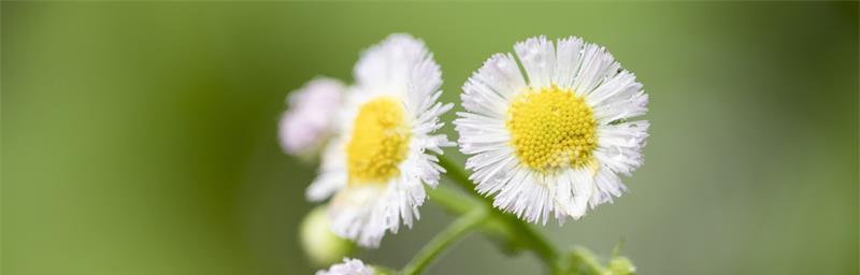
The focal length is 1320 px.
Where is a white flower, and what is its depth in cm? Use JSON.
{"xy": [385, 142], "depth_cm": 12.7}
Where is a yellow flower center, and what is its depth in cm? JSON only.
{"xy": [552, 129], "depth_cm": 11.6}
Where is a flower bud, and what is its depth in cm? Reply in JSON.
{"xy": [323, 240], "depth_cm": 14.9}
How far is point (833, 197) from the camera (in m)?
0.200
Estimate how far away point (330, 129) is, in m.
0.148
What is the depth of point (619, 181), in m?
0.112
